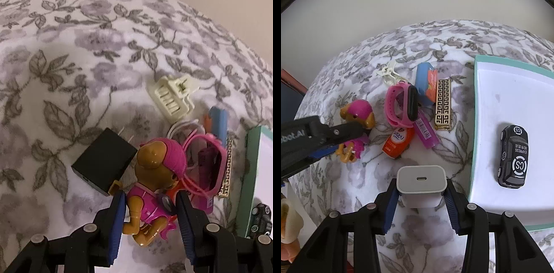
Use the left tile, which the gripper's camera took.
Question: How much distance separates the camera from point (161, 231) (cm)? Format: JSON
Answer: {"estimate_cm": 10.8}

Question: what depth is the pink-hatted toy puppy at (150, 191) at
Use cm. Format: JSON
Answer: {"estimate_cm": 11.6}

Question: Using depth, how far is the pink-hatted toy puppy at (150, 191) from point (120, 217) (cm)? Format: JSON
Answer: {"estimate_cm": 2.9}

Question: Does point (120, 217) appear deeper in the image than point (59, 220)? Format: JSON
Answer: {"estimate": false}

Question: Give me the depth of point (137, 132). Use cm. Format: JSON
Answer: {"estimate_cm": 19.7}

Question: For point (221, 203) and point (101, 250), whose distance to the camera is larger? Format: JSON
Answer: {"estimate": "point (221, 203)"}

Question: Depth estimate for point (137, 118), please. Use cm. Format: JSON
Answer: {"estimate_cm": 20.3}

